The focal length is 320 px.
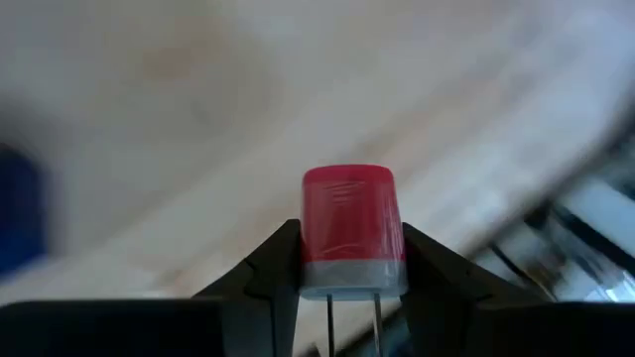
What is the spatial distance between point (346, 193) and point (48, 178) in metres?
0.097

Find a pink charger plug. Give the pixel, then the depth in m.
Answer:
(352, 223), 0.081 m

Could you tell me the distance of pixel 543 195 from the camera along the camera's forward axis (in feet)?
1.769

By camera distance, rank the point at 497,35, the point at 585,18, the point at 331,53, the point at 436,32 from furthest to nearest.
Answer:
1. the point at 585,18
2. the point at 497,35
3. the point at 436,32
4. the point at 331,53

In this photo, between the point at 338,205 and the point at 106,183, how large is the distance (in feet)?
0.290

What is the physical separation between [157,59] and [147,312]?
86mm

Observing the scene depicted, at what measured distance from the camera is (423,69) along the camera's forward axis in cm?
16.7

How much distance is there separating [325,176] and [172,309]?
0.190 ft

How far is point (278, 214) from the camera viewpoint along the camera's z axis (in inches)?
7.26

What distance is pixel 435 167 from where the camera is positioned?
0.252 meters

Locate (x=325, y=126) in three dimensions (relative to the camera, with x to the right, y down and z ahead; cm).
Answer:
(0.4, -2.6, 15.6)

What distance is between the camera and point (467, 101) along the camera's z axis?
0.211 m

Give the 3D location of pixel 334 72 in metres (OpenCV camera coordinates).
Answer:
(0.007, -0.046, 0.137)

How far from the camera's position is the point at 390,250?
3.20 inches

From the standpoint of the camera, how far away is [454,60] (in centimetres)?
17.6

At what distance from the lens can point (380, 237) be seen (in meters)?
0.081

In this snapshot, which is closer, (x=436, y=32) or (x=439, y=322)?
(x=439, y=322)

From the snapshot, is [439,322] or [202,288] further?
[202,288]
